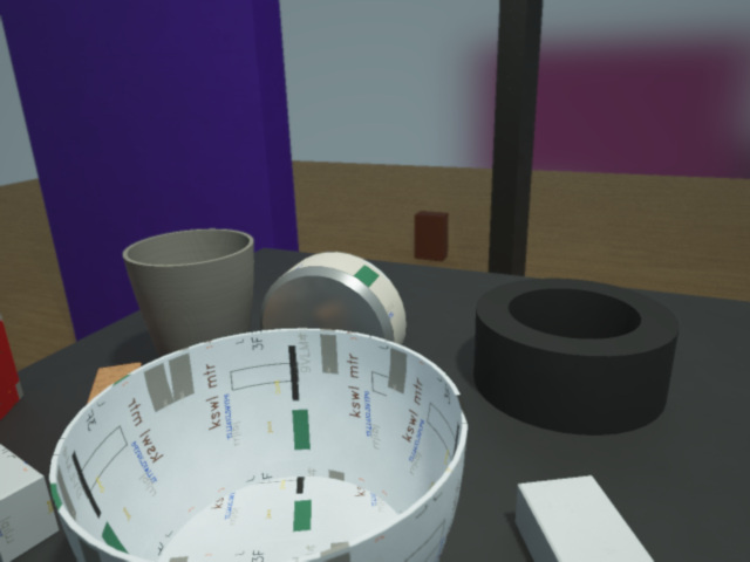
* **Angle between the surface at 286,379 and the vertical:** 9 deg
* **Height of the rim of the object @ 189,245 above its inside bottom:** 0.087 metres
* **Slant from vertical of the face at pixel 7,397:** 0 deg
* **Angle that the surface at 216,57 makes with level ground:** 90 deg
